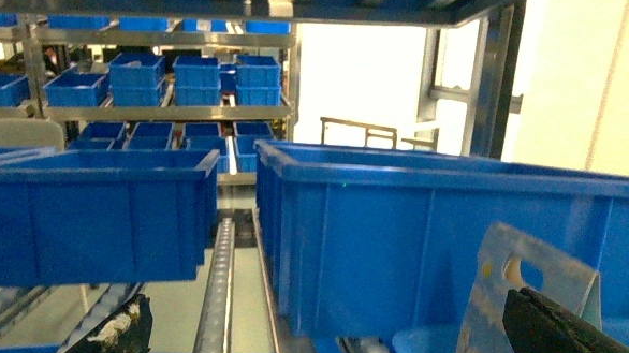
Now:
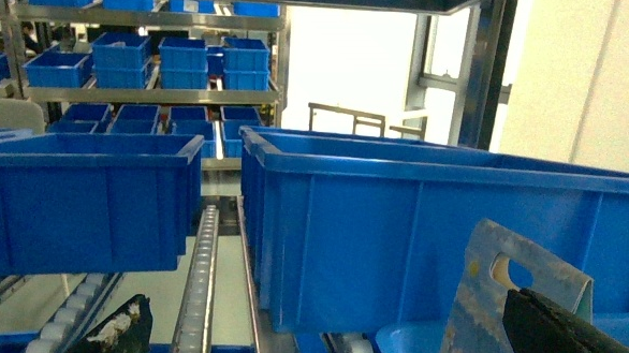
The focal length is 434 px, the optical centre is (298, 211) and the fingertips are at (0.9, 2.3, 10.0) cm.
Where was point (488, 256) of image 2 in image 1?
[501, 258]
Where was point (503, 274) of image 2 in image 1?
[516, 274]
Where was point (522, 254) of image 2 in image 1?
[533, 255]
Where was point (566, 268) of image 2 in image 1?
[575, 266]
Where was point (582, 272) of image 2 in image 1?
[591, 268]
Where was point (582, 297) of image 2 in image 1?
[590, 293]
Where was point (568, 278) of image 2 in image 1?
[576, 275]
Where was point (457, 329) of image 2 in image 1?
[472, 330]
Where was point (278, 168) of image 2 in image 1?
[295, 178]
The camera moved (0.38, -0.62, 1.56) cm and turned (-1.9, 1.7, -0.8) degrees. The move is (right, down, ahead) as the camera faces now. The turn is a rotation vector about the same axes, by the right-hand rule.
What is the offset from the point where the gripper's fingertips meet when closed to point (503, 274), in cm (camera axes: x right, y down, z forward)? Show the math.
Match in image 1: (516, 274)
Lens distortion: small, but there's too little parallax to triangulate reliably
Depth ≈ 29.0 cm
Right of the camera = (x - centre x) × depth / focal length = (503 - 298) × 29.0 / 434 = 13.7 cm
Down from the camera = (y - centre y) × depth / focal length = (274 - 211) × 29.0 / 434 = 4.2 cm
From the fingertips = (right, down, depth) - fingertips = (13.7, 4.2, 29.0) - (0.9, 2.3, 10.0) = (12.8, 1.9, 19.0) cm
Would closing now pinch that exact spot? no
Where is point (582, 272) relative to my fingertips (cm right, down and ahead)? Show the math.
Match in image 1: (591, 268)
Lens distortion: small
Corrected for the turn = (591, 268) rotated by (1.9, -1.7, 0.8) degrees = (571, 256)
Disparity in y = 256 - 272 = -16 px
Pixels from centre = 256 - 211 = 45 px
Depth = (focal length × move down - pixels from centre × move ahead) / disparity = (434 × (-0.62) - 45 × 1.56) / (-16) = (-269.08 - 70.2) / (-16) = -339.28 / (-16) = 21.2 cm
Right of the camera = (x - centre x) × depth / focal length = (582 - 298) × 21.2 / 434 = 13.9 cm
Down from the camera = (y - centre y) × depth / focal length = (272 - 211) × 21.2 / 434 = 3.0 cm
From the fingertips = (right, down, depth) - fingertips = (13.9, 3.0, 21.2) - (0.9, 2.3, 10.0) = (13.0, 0.7, 11.2) cm
Would closing now pinch that exact spot? no
